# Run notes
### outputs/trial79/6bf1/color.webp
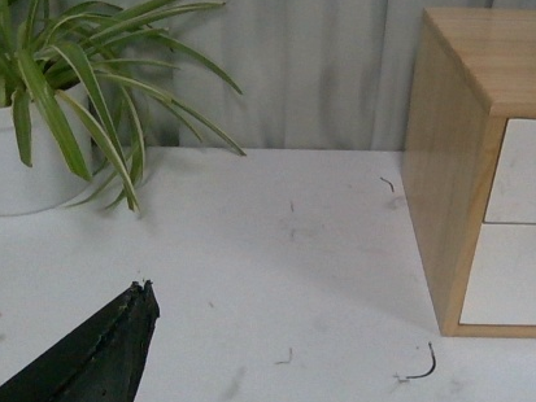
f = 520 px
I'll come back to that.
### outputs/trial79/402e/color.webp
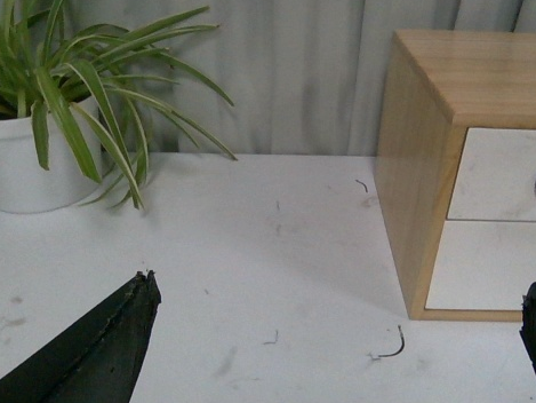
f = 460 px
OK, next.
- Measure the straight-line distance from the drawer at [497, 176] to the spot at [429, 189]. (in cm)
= 5.4
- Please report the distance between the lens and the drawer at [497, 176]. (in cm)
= 33.5
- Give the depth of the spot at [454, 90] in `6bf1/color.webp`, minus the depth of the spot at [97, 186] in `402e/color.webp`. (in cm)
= -22.1
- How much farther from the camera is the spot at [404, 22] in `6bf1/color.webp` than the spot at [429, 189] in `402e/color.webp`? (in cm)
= 21.0
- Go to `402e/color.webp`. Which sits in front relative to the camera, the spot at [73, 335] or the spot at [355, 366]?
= spot at [73, 335]
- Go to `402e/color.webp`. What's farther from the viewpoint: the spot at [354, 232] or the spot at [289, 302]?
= spot at [354, 232]
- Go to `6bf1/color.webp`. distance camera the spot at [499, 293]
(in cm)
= 39.2
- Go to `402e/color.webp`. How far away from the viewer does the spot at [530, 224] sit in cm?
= 35.6
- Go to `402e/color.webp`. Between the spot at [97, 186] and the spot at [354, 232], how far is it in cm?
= 34.1
